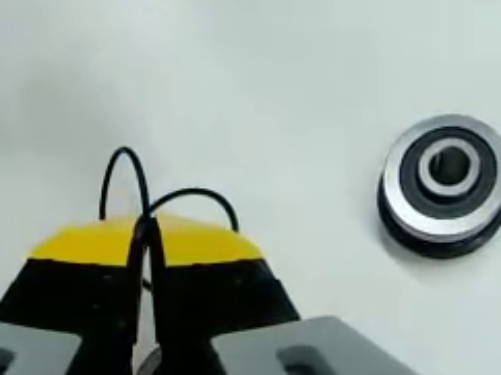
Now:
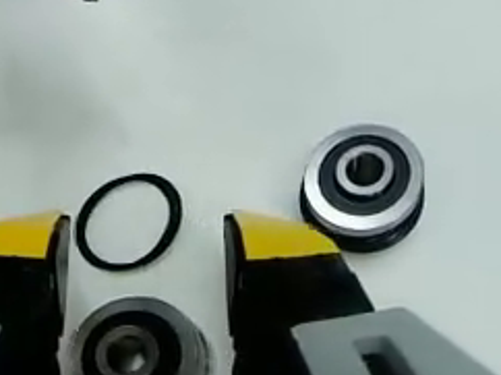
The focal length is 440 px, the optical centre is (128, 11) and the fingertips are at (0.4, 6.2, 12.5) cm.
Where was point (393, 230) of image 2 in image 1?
[480, 232]
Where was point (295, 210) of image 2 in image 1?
[373, 216]
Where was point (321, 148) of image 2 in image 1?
[399, 145]
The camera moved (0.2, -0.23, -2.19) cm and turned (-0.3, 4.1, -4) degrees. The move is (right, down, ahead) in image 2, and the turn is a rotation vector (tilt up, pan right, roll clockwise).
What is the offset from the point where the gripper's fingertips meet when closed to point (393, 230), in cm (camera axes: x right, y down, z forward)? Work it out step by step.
Match in image 1: (480, 232)
Lens distortion: too large to triangulate
Depth ≈ 10.7 cm
Right of the camera ≈ 8.3 cm
Down from the camera ≈ 6.9 cm
From the fingertips = (right, down, depth) - fingertips = (8.3, 6.9, 10.7) - (0.4, 6.2, 12.5) = (7.9, 0.7, -1.8) cm
Is that point where the fingertips would close? no
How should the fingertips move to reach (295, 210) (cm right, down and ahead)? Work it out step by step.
Match in image 1: (373, 216)
Lens distortion: too large to triangulate
Depth ≈ 14.0 cm
Right of the camera ≈ 6.0 cm
Down from the camera ≈ 7.2 cm
From the fingertips = (right, down, depth) - fingertips = (6.0, 7.2, 14.0) - (0.4, 6.2, 12.5) = (5.6, 1.0, 1.5) cm
Is that point where the fingertips would close? no
